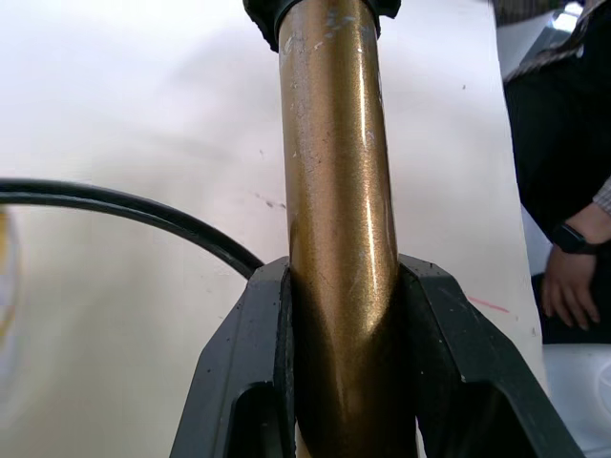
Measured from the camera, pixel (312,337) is 7.6cm away.
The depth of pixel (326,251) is 7.9cm.
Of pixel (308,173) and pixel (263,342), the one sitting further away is pixel (308,173).
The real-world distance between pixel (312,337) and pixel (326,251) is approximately 1.8cm.
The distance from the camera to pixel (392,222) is 8.8cm.
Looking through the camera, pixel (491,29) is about 43.5cm away.
